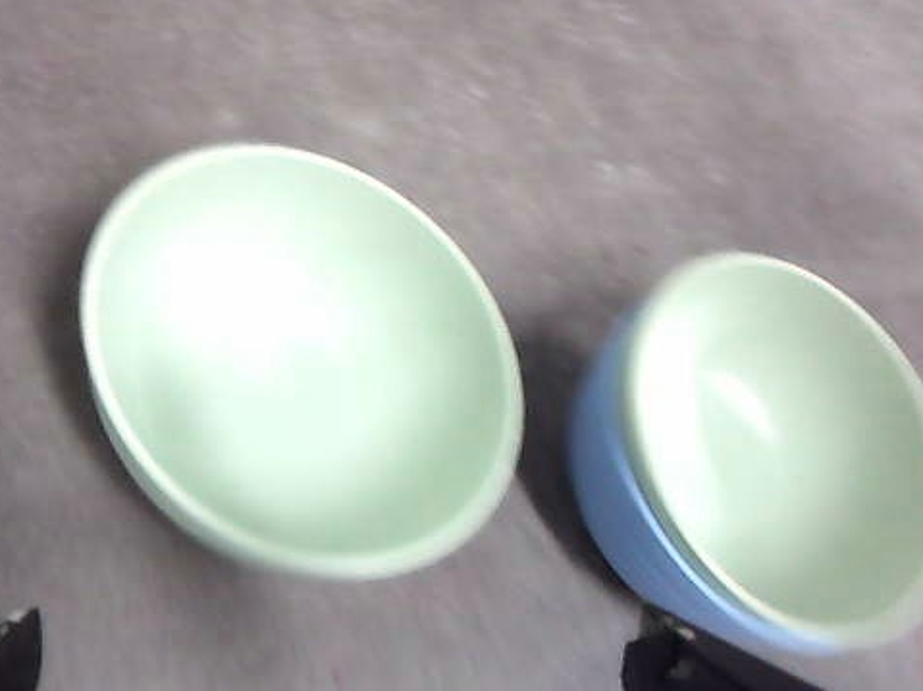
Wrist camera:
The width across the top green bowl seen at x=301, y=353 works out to 14 cm.
